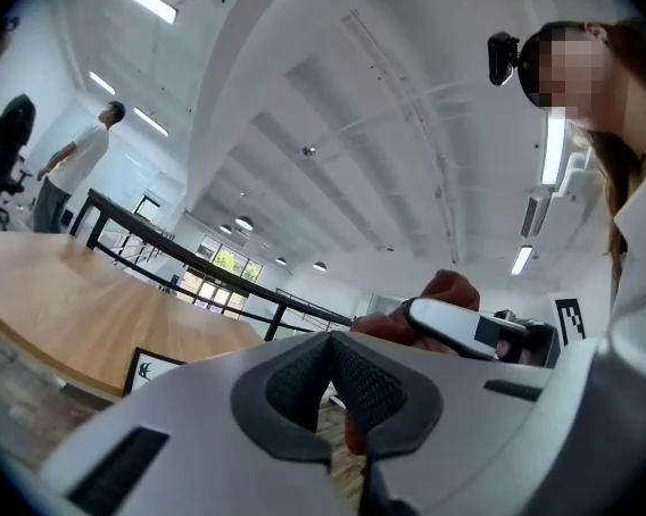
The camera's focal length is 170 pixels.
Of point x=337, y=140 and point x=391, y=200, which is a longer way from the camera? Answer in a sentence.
I'd go with point x=391, y=200.
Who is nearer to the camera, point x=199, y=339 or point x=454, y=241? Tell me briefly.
Point x=199, y=339, by the look of it.
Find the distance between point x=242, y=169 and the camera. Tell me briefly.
4.60 m or so.
